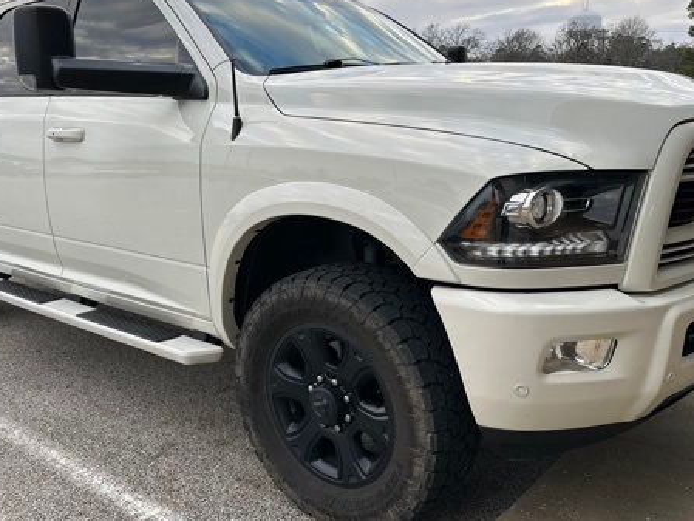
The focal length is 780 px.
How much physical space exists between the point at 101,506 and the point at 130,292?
3.00ft

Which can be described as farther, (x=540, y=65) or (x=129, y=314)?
(x=129, y=314)

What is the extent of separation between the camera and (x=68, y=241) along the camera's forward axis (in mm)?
3553

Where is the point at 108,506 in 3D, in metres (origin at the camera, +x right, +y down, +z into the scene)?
(-0.87, 0.89, 2.82)

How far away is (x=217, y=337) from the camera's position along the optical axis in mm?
3107

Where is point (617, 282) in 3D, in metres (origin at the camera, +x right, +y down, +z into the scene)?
(0.74, 0.06, 2.16)

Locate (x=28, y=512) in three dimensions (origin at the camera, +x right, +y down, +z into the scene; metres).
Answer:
(-1.14, 0.90, 2.77)

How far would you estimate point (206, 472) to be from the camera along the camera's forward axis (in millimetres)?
3105

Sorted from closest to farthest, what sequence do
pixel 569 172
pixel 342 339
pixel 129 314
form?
pixel 569 172
pixel 342 339
pixel 129 314

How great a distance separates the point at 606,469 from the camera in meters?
3.07

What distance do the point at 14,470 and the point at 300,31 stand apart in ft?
7.05

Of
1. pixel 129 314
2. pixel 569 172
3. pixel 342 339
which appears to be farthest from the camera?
pixel 129 314

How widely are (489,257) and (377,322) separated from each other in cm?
42

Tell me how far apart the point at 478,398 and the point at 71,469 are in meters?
1.79

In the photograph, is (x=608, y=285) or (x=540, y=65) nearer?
(x=608, y=285)

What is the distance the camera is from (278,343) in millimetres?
2699

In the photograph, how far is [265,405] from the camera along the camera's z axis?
2784 mm

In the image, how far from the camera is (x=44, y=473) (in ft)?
10.1

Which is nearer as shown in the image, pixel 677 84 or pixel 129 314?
pixel 677 84

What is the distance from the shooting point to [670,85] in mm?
2479

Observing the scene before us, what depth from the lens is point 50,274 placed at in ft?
12.5

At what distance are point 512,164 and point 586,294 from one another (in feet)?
1.33

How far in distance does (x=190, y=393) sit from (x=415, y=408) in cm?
192
